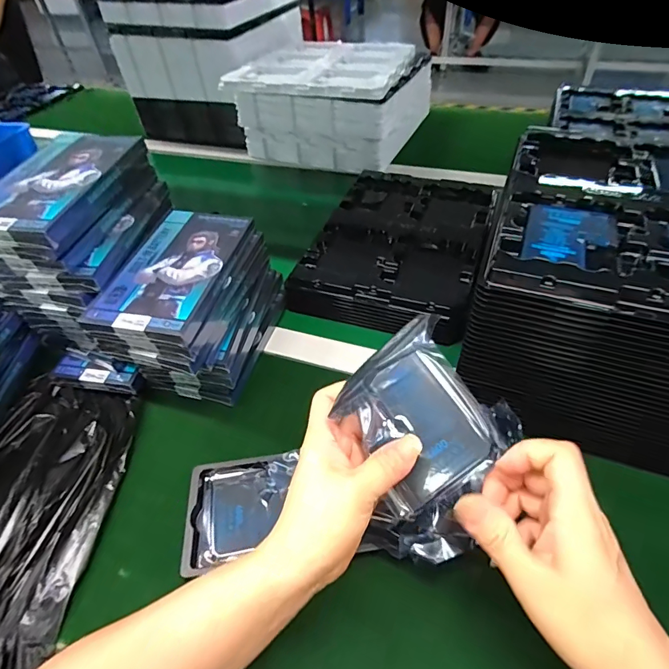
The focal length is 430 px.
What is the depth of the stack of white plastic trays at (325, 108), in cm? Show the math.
Opposite edges: (218, 84), (432, 84)
Actual size ≈ 41.6 cm
Size in pixels = 432 - 218 = 214 px
Distance = focal length × actual size / size in pixels = 430 × 41.6 / 214 = 83.6 cm
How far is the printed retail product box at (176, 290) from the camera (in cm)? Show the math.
Opposite edges: (234, 216), (114, 352)
Actual size ≈ 16.9 cm
Size in pixels = √((234 - 114)² + (352 - 216)²) = 181 px
Distance = focal length × actual size / size in pixels = 430 × 16.9 / 181 = 40.1 cm
